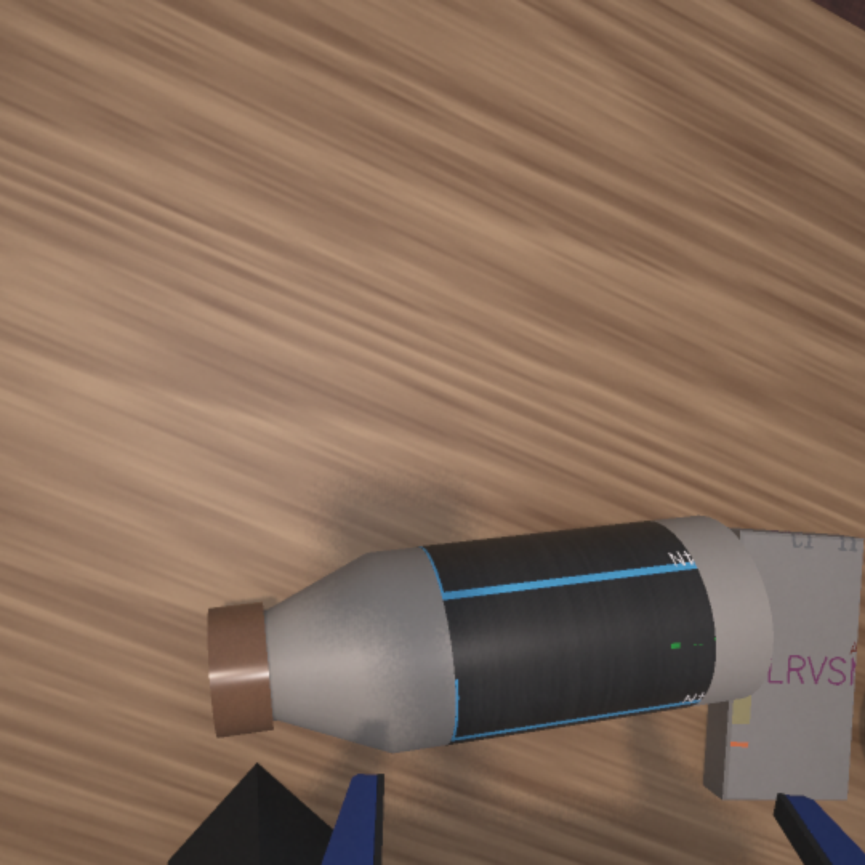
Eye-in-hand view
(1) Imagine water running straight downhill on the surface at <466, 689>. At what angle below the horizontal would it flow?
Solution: ~10 degrees
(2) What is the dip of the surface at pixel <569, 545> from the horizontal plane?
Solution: ~68 degrees
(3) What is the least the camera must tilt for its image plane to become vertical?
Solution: ~76 degrees
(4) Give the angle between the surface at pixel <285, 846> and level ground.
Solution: ~90 degrees
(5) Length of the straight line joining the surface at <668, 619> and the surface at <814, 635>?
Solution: ~79 millimetres
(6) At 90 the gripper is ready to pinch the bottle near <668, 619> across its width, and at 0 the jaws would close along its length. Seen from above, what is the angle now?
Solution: ~7 degrees
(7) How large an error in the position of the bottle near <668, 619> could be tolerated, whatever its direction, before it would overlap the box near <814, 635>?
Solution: ~14 millimetres
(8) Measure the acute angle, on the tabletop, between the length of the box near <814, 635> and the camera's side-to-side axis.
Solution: ~86 degrees
